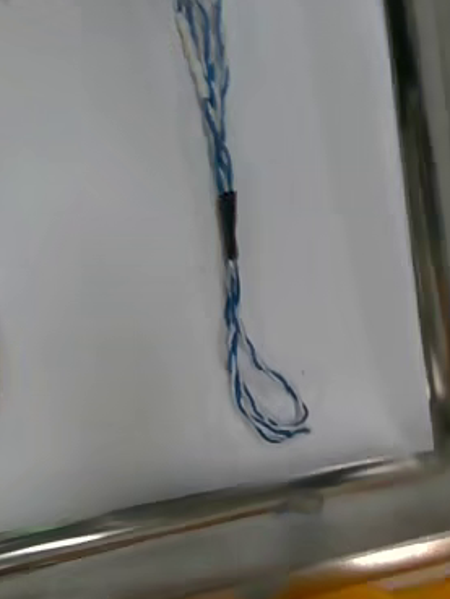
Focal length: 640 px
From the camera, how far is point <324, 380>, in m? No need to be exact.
About 0.21 m from the camera.

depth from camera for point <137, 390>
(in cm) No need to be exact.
Looks like 20 cm.

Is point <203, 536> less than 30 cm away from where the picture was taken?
Yes.

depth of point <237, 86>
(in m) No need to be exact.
Point <237, 86> sits about 0.18 m away.

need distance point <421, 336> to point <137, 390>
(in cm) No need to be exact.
Estimated: 9 cm.

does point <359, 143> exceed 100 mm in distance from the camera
Yes.

